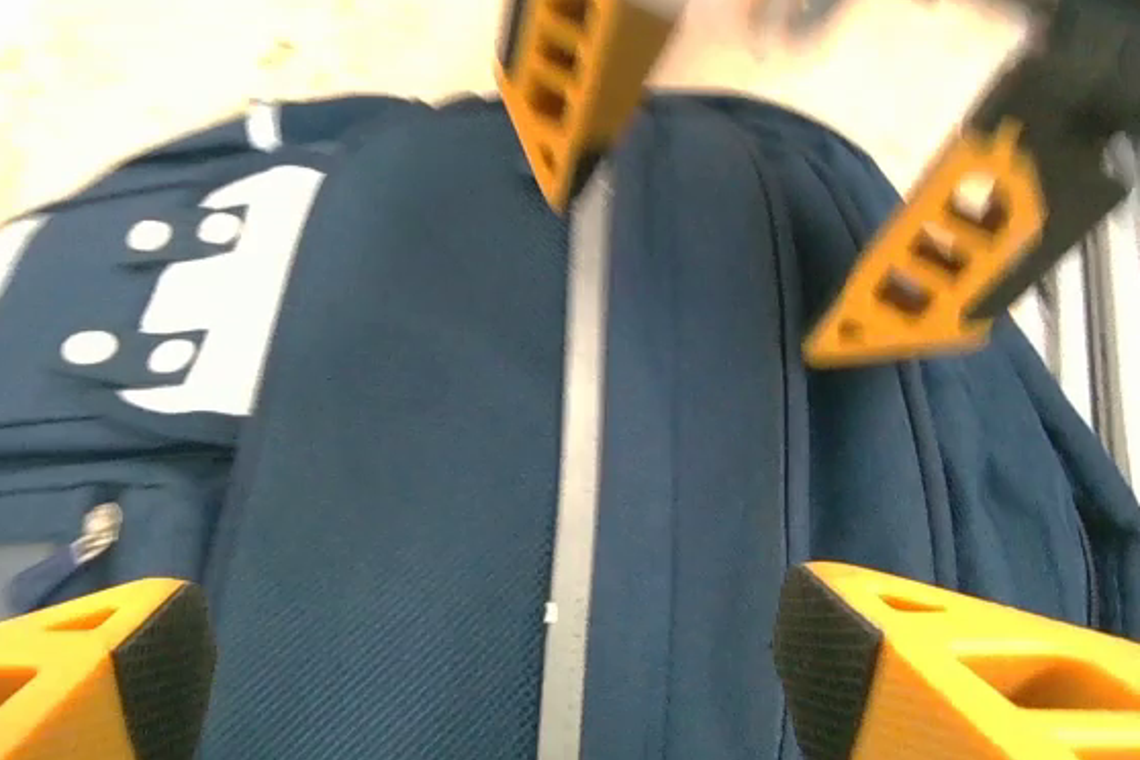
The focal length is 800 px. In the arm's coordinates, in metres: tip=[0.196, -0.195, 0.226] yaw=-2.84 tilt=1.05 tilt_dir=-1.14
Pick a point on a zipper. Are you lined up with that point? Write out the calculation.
Zipper: at (29, 589)
Spot straight below the gripper: (589, 714)
Error right in the picture ≈ -0.183 m
Error up in the picture ≈ 0.043 m
Picture right, in the arm's axes = (cos(yaw), sin(yaw)) = (cos(-2.84), sin(-2.84)) = (-0.955, -0.297)
Picture up, in the arm's axes = (-sin(yaw), cos(yaw)) = (0.297, -0.955)
Move = error right * picture right + error up * picture up = -0.183 * (-0.955, -0.297) + 0.043 * (0.297, -0.955) = (0.188, 0.013) m
Goal = tip + move = (0.196, -0.195) + (0.188, 0.013) = (0.384, -0.182) m
Length of the move = sqrt(0.188^2 + 0.013^2) = 0.188 m
Lined up (within 0.02 m)? 0.188 >= 0.02, so no
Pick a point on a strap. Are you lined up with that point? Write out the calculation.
Strap: at (589, 238)
Spot straight below the gripper: (589, 714)
Error right in the picture ≈ 0.010 m
Error up in the picture ≈ 0.129 m
Picture right, in the arm's axes = (cos(yaw), sin(yaw)) = (cos(-2.84), sin(-2.84)) = (-0.955, -0.297)
Picture up, in the arm's axes = (-sin(yaw), cos(yaw)) = (0.297, -0.955)
Move = error right * picture right + error up * picture up = 0.010 * (-0.955, -0.297) + 0.129 * (0.297, -0.955) = (0.029, -0.126) m
Goal = tip + move = (0.196, -0.195) + (0.029, -0.126) = (0.225, -0.321) m
Length of the move = sqrt(0.029^2 + (-0.126)^2) = 0.129 m
Lined up (within 0.02 m)? 0.129 >= 0.02, so no
